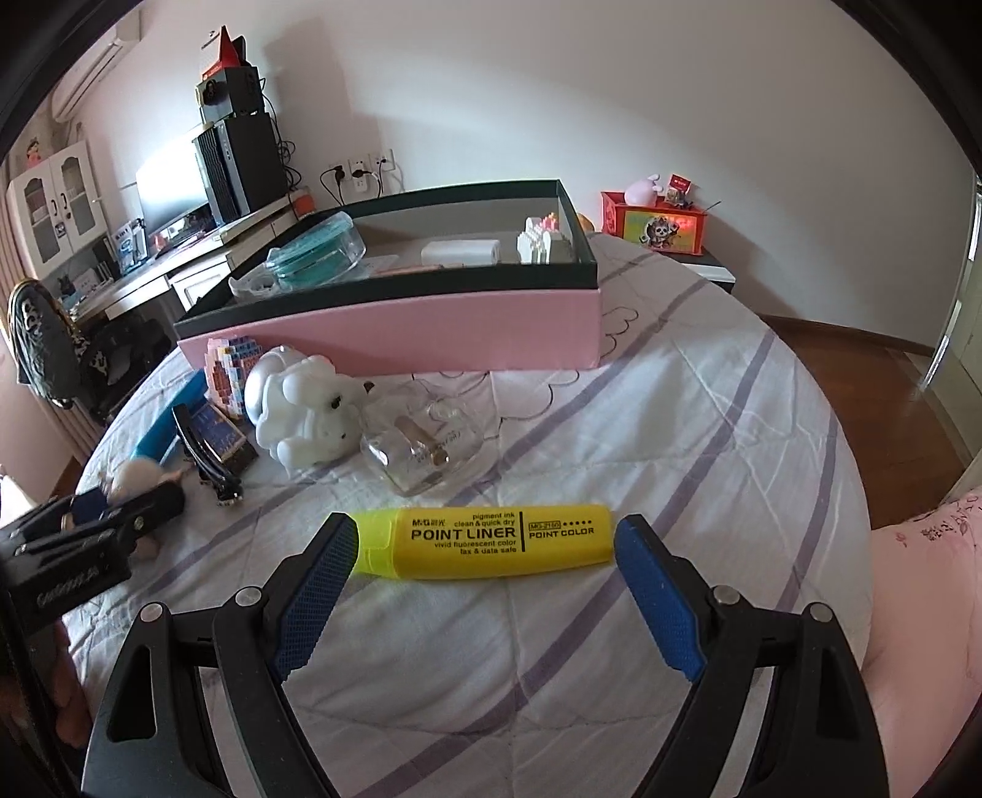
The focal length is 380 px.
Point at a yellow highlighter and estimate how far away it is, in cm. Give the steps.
Location: (410, 541)
Edges: (481, 507), (482, 577)
Size in the image = sqrt((482 - 481)**2 + (577 - 507)**2) = 70 px
Actual size ~ 2.3 cm
Distance from the camera = focal length * actual size / size in the image = 380 * 2.3 / 70 = 12.5 cm
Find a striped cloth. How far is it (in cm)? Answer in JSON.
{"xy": [533, 685], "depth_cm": 9.1}
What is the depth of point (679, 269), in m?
0.27
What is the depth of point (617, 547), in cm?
10.9
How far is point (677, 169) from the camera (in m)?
1.01
